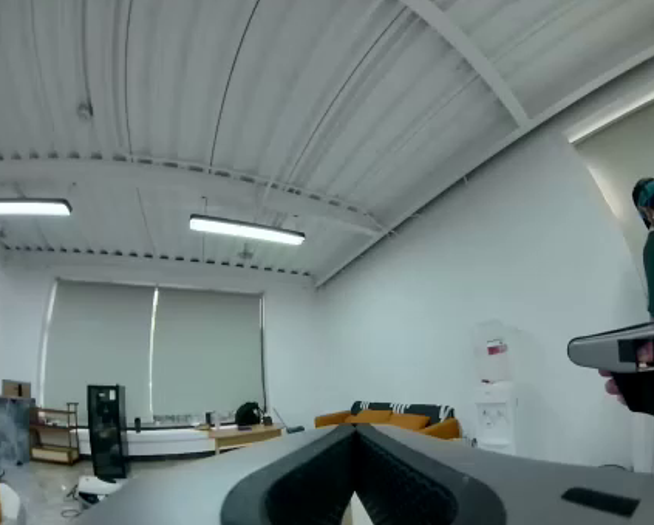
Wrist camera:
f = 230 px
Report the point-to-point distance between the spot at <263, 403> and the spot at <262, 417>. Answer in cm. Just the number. 34
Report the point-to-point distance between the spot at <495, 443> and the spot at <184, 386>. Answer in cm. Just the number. 375
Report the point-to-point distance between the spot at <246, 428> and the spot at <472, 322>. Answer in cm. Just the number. 296
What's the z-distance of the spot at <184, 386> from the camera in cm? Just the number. 284
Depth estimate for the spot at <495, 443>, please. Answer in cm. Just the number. 102
